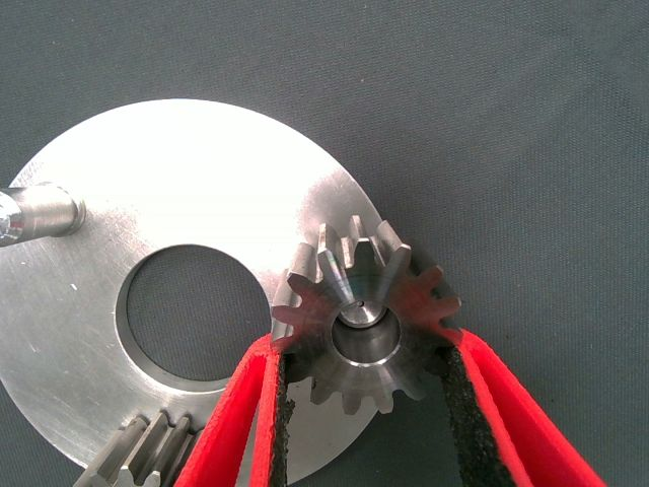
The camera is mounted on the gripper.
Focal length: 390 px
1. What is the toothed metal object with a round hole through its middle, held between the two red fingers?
A metal gear
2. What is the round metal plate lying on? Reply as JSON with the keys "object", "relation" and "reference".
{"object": "round metal plate", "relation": "on", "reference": "dark grey surface"}
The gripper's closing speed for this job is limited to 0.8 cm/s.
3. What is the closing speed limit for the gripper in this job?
The gripper's closing speed is limited to 0.8 cm/s.
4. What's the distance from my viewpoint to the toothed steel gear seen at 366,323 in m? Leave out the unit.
0.089
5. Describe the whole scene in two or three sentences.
A gripper with red and black fingers holds a steel gear above a shiny round metal plate. The plate has a large hole in it, a metal post at the left, and another gear partly visible near the bottom. Everything is set against a dark grey fabric-like surface.
